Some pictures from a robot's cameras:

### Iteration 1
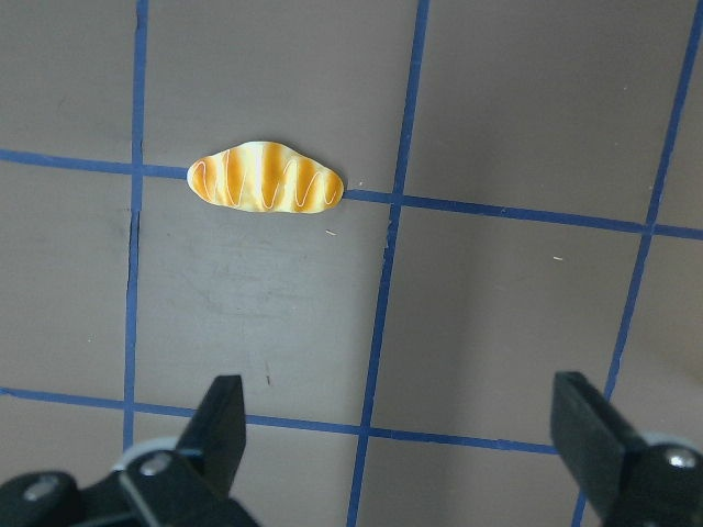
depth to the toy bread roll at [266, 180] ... 44.0 centimeters
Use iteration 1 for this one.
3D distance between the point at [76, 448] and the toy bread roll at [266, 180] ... 35.3 centimeters

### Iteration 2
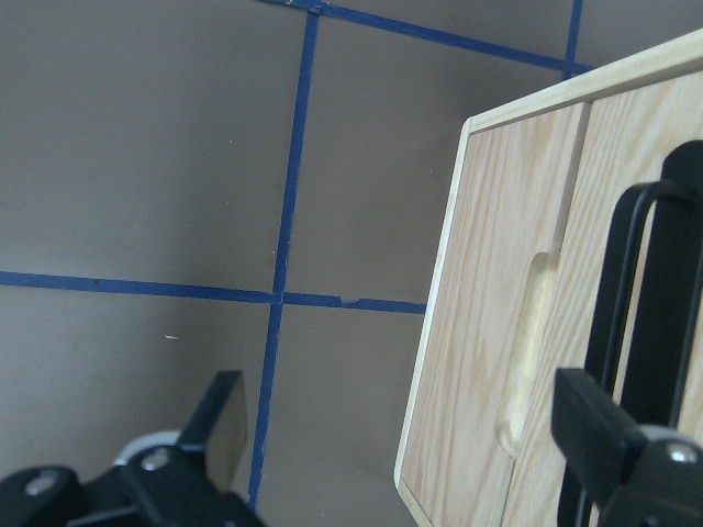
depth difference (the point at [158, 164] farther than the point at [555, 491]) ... 12.4 centimeters
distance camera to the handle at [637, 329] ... 21.8 centimeters
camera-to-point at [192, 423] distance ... 11.6 centimeters
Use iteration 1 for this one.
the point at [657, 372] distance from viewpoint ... 51.8 centimeters

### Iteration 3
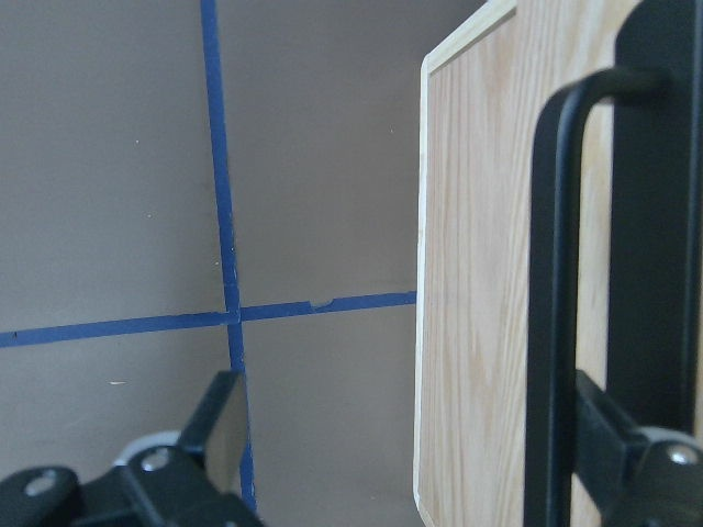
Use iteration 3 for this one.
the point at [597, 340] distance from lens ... 18.3 centimeters
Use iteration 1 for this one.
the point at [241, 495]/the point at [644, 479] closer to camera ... the point at [644, 479]
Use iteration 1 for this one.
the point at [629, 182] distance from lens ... 47.5 centimeters
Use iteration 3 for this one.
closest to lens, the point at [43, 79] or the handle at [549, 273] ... the handle at [549, 273]
